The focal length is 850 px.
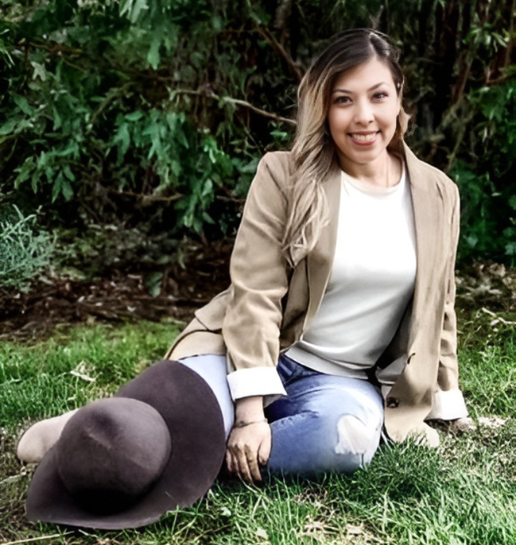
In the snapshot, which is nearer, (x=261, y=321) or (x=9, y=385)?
(x=261, y=321)

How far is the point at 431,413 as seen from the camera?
9.37 ft

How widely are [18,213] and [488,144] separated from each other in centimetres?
243

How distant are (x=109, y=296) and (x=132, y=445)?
2295 millimetres

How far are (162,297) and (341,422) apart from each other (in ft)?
7.34

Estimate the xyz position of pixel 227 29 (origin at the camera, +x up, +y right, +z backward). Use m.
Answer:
(1.23, -0.15, -4.32)

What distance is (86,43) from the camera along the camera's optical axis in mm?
4133

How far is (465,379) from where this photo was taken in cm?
350

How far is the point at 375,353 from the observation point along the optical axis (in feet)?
9.02

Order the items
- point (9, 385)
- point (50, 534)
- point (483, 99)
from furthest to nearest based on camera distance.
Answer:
point (483, 99) > point (9, 385) > point (50, 534)

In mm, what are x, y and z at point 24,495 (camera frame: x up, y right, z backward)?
(-687, -721, -2621)

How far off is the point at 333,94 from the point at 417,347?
816 millimetres

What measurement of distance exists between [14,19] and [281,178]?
2232 millimetres

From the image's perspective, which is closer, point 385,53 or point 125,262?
point 385,53

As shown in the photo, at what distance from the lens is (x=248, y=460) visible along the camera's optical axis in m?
2.46

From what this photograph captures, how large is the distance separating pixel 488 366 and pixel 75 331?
1.95 m

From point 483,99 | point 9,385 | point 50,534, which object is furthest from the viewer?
point 483,99

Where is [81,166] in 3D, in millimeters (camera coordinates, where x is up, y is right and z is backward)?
(559, -929, -4480)

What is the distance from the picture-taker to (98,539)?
2.29m

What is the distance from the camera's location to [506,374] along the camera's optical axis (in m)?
3.50

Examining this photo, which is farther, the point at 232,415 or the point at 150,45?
the point at 150,45

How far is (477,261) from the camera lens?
4422 mm

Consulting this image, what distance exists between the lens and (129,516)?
2342 millimetres
